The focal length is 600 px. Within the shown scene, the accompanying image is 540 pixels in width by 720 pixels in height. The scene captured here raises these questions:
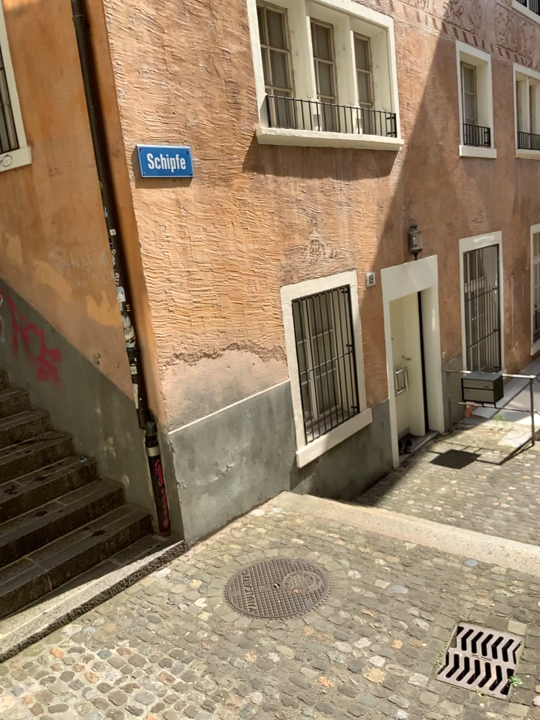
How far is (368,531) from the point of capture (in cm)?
466

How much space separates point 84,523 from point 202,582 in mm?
1086

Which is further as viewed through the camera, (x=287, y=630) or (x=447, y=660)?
(x=287, y=630)

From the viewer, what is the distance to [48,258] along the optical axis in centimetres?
473

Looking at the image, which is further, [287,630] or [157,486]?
[157,486]

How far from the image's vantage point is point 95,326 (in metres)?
4.67

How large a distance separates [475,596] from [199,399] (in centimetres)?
239

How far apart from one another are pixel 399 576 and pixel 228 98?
3802mm

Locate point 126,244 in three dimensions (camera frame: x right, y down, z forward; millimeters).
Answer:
(-1005, -787, 4180)

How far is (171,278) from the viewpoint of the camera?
4.43 m

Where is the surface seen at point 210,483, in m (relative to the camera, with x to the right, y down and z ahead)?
(-0.49, 1.02, 4.89)

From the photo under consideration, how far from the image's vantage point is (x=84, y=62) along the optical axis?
4.12 metres

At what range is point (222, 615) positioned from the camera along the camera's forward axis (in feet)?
12.3

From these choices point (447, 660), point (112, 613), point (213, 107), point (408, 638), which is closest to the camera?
point (447, 660)

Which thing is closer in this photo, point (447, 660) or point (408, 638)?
point (447, 660)

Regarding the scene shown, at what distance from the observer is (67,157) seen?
4.32m

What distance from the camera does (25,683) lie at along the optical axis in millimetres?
3312

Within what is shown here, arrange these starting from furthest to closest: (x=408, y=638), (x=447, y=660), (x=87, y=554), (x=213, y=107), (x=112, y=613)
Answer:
(x=213, y=107) → (x=87, y=554) → (x=112, y=613) → (x=408, y=638) → (x=447, y=660)

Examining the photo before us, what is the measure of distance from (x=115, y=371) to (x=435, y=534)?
107 inches

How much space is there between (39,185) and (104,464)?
2250 mm

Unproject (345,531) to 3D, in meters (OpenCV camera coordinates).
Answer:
(0.59, 1.36, 4.70)

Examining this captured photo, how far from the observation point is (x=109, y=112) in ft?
12.9

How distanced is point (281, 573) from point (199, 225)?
264 cm
